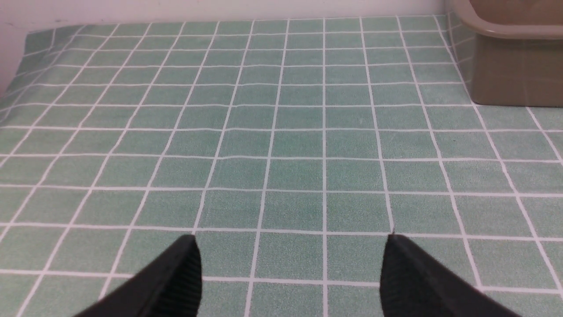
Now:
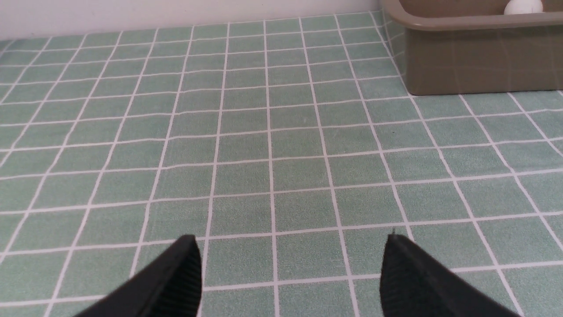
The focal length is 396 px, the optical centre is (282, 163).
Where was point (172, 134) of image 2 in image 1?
[229, 125]
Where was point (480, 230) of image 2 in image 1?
[544, 250]
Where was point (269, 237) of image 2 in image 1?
[320, 236]
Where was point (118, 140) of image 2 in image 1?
[178, 127]
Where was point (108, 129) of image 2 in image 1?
[169, 116]
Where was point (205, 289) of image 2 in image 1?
[253, 280]
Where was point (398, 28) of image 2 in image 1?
[467, 33]
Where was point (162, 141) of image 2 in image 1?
[219, 131]
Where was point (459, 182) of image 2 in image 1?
[522, 198]
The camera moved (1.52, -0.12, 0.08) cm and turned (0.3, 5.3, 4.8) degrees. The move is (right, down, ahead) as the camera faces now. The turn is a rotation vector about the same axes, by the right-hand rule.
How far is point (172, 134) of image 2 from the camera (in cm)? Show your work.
In image 1: (229, 125)
Lens distortion: small
Without the rotation = (229, 125) rotated by (-0.3, -5.3, -4.8) degrees = (188, 133)
Disparity in x = 188 - 172 = 16 px
Pixels from centre = 188 - 282 = -94 px
Depth = (focal length * move right - pixels from centre * move ahead) / disparity = (396 * 1.52 - (-94) * 0.08) / 16 = (601.92 - (-7.52)) / 16 = 609.44 / 16 = 38.1 cm
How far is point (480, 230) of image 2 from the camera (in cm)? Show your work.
In image 1: (544, 250)
Lens distortion: small
Without the rotation = (544, 250) rotated by (-0.3, -5.3, -4.8) degrees = (500, 228)
Disparity in x = 500 - 480 = 20 px
Pixels from centre = 500 - 282 = 218 px
Depth = (focal length * move right - pixels from centre * move ahead) / disparity = (396 * 1.52 - 218 * 0.08) / 20 = (601.92 - 17.44) / 20 = 584.48 / 20 = 29.2 cm
